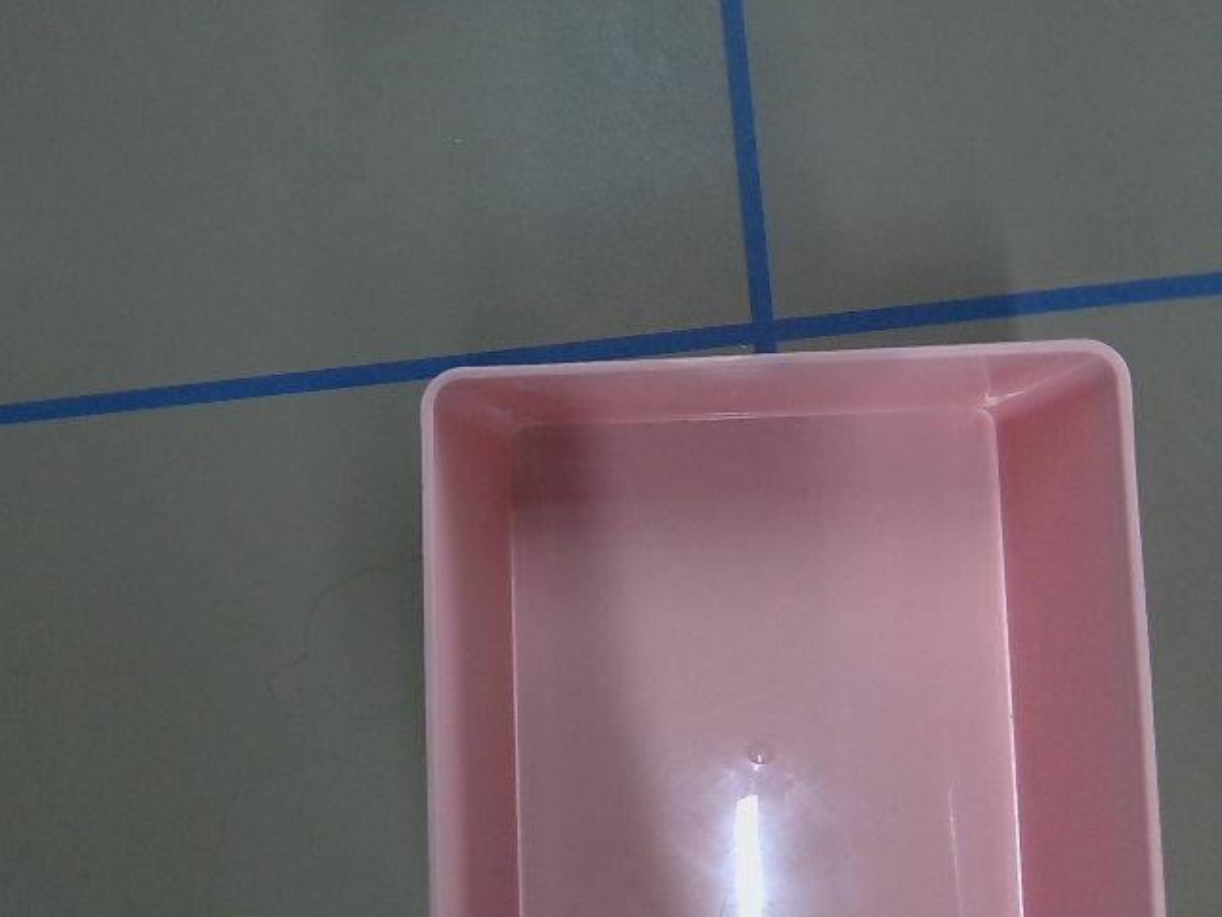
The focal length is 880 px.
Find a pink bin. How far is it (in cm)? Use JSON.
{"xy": [764, 631], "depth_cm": 40.2}
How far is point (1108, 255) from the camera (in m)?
0.402
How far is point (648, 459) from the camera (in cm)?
41.1
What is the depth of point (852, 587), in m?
0.400
